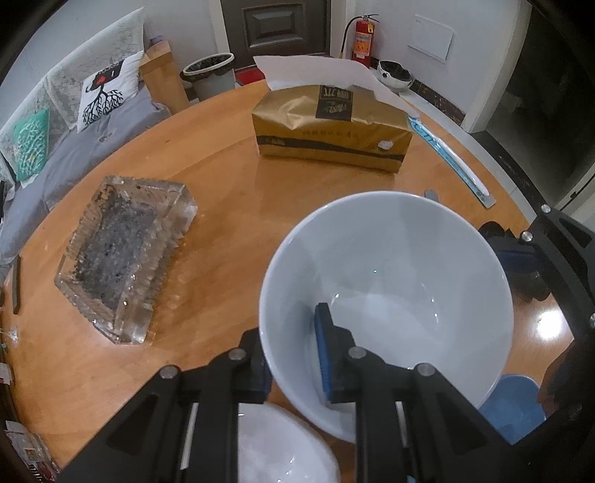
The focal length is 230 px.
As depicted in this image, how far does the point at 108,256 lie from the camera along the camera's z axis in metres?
0.192

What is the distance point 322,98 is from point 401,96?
4.720ft

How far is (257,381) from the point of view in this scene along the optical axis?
70 mm

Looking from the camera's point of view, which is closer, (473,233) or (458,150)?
(473,233)

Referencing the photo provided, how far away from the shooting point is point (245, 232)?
0.673 feet

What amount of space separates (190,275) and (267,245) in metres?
0.076

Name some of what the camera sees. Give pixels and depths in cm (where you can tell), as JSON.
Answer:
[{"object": "round wooden table", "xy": [223, 178], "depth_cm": 23.4}, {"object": "blue plate", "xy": [517, 405]}, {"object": "white bowl", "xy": [387, 282], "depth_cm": 13.8}]

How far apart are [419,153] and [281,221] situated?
0.204m

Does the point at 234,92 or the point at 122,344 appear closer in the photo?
the point at 122,344

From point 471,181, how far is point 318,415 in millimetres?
309

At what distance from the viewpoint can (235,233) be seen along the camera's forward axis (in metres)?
0.204

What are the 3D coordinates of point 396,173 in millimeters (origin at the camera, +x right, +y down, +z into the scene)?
(112, -88, 229)

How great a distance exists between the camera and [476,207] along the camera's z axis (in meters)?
0.211

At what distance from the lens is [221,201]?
221 mm

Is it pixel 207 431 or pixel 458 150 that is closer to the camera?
pixel 207 431

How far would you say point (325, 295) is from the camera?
13.5 centimetres

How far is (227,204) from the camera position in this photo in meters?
0.218

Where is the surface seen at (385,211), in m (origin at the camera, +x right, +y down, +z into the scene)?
(0.049, -0.022, 0.118)
